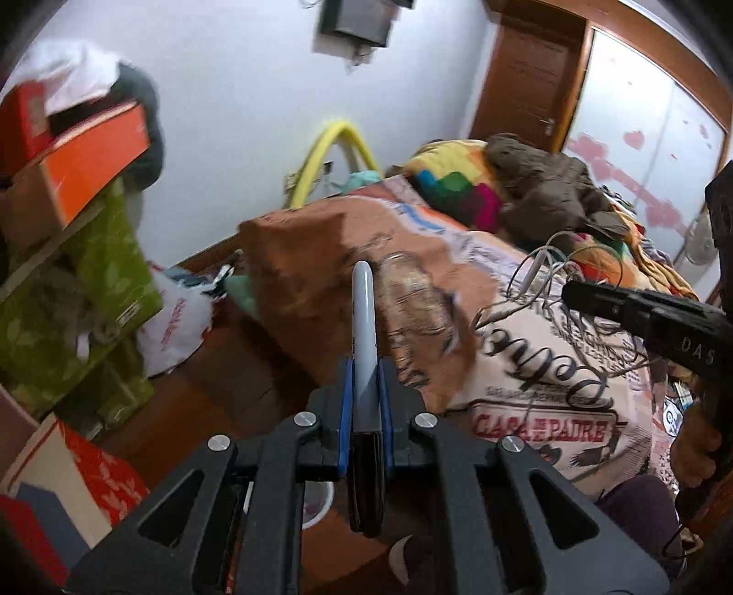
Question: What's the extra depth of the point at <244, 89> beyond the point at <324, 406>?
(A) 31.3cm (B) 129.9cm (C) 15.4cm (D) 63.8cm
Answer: (D)

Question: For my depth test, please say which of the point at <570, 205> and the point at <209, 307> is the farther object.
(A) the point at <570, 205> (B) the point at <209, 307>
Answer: (B)

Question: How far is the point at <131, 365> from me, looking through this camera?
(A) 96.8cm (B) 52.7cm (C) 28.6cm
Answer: (B)

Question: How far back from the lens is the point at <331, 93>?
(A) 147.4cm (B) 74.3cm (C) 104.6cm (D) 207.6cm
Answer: (C)

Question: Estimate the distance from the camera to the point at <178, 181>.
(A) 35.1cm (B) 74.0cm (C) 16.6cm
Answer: (B)

